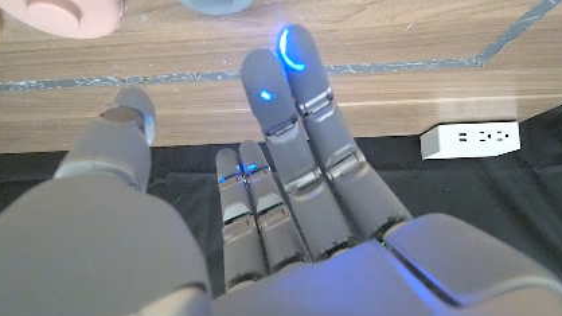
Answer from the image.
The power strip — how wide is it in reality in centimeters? 5.6 cm
